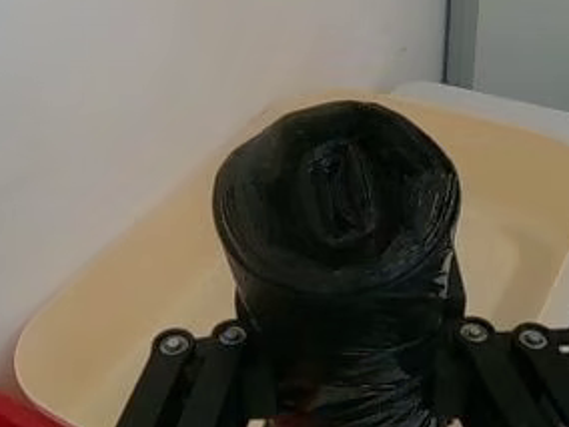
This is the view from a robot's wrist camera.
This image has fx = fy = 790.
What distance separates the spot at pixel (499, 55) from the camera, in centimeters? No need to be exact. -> I'd say 93 cm.
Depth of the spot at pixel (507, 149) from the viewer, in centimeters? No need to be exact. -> 60 cm or so.
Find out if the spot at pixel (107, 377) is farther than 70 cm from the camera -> No.
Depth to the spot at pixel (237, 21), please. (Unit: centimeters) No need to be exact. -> Depth: 56 cm.
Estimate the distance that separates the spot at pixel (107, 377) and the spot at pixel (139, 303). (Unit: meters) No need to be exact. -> Around 0.05 m, point to point.
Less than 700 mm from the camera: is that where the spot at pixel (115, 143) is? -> Yes.
